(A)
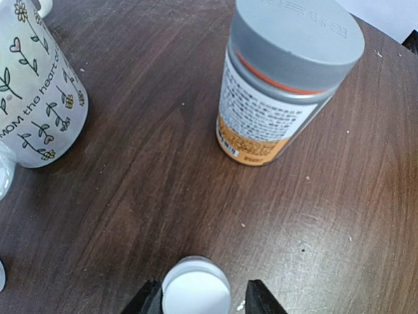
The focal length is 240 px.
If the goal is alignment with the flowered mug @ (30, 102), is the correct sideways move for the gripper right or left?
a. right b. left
b. left
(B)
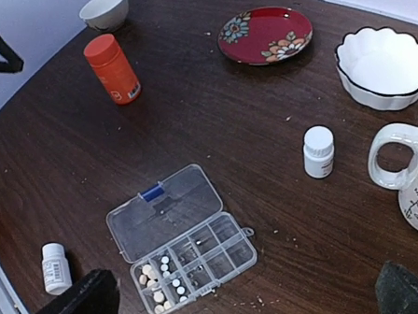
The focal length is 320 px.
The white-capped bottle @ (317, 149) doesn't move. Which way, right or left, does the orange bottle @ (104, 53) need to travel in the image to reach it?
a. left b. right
b. right
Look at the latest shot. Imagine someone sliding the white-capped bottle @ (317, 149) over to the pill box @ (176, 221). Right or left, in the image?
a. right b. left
b. left
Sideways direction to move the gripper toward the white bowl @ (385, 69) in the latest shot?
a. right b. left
a. right
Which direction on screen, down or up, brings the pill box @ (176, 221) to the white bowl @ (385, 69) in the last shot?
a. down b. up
b. up
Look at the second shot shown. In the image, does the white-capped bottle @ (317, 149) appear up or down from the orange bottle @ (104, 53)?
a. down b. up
a. down
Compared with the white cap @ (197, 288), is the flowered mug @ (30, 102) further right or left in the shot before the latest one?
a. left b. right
a. left
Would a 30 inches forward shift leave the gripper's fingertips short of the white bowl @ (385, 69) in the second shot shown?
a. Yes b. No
b. No
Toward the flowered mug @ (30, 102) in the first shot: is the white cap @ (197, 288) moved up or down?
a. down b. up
b. up
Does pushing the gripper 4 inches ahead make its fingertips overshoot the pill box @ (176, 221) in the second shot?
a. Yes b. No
b. No
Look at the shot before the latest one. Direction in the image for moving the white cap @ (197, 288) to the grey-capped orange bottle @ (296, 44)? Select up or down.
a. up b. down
a. up
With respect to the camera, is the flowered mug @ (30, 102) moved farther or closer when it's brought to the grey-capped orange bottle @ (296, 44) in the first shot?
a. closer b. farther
a. closer
